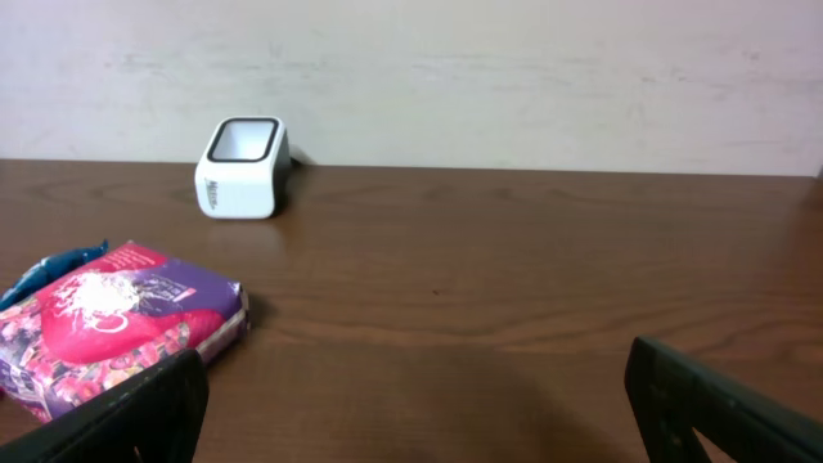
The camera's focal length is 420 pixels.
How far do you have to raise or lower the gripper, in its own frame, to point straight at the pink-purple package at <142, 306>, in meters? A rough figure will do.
Down by 0.08 meters.
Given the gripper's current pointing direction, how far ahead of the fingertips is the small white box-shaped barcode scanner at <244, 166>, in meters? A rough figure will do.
0.38 meters.
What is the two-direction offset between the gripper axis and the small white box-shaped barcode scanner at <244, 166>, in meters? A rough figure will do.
Left by 0.18 meters; down by 0.06 meters.
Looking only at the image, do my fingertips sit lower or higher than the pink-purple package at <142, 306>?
Lower.
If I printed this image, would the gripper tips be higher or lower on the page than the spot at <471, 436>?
Higher.
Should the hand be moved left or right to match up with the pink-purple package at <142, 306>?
Left.
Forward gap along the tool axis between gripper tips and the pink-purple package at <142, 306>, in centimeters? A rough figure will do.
15 centimeters.
